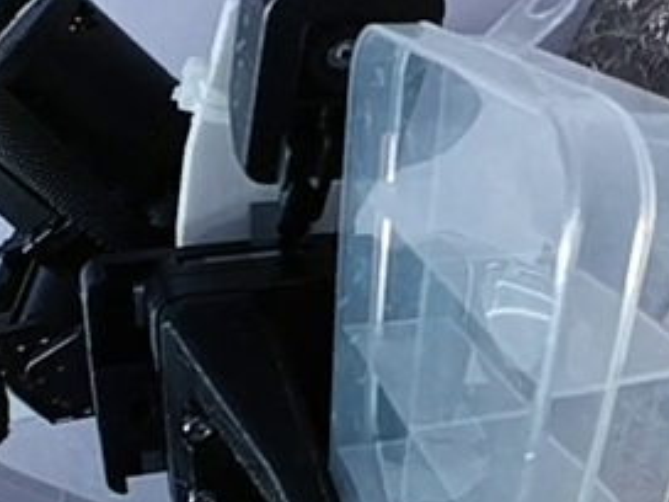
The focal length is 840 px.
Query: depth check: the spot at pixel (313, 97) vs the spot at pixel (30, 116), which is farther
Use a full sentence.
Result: Between the spot at pixel (30, 116) and the spot at pixel (313, 97), the one that lies farther from the camera is the spot at pixel (30, 116).
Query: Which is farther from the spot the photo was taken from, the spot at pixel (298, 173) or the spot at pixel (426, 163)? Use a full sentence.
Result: Measured from the camera, the farther of the spot at pixel (298, 173) and the spot at pixel (426, 163) is the spot at pixel (298, 173).
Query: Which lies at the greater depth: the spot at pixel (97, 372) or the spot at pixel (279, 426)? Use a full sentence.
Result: Of the spot at pixel (97, 372) and the spot at pixel (279, 426), the more distant from the viewpoint is the spot at pixel (97, 372).
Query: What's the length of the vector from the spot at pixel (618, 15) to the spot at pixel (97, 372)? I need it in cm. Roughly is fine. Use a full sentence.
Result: The spot at pixel (97, 372) lies at a distance from the spot at pixel (618, 15) of about 52 cm.
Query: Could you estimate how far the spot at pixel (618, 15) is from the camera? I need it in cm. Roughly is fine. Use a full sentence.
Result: The camera sees the spot at pixel (618, 15) at a depth of 59 cm.
